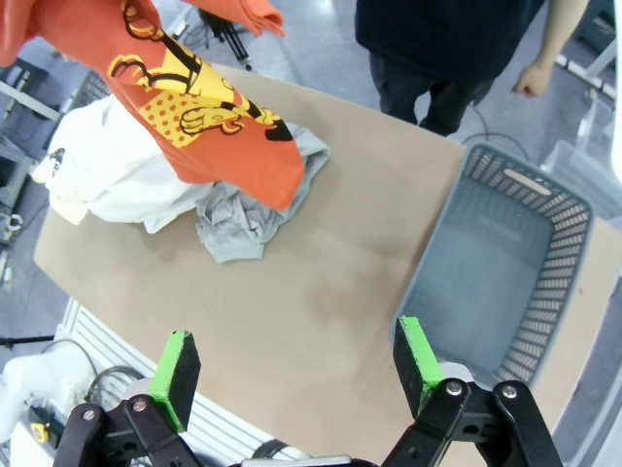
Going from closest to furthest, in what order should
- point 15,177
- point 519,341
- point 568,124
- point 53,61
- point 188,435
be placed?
point 519,341, point 188,435, point 568,124, point 15,177, point 53,61

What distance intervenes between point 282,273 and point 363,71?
1.322 m

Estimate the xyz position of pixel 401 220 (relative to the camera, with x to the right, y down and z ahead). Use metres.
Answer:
(0.148, -0.037, 0.565)

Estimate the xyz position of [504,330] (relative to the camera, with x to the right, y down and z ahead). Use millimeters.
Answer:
(318, 143, 511)

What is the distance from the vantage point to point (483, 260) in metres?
0.532

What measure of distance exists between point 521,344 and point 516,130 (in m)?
1.312

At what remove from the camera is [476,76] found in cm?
66.3

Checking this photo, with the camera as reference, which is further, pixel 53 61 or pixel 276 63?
pixel 53 61

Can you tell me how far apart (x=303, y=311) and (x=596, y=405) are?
1.640m

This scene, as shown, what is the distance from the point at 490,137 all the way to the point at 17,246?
2.875 m

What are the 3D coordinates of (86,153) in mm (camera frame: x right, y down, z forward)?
(-393, -158, 520)

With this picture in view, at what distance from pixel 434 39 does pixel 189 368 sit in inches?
27.82

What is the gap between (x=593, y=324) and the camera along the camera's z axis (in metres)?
0.481

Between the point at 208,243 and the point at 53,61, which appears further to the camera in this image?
the point at 53,61

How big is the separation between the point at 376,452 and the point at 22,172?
2.476m

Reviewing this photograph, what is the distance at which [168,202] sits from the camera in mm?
558

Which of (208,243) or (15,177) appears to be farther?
(15,177)

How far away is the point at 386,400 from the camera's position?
1.743 ft

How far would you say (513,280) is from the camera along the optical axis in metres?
0.519

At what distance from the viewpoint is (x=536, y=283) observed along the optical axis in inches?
19.89

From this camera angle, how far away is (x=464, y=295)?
1.744 ft

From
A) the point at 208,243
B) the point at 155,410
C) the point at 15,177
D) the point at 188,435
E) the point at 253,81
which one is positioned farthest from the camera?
the point at 15,177

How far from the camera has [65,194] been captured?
1.716 ft
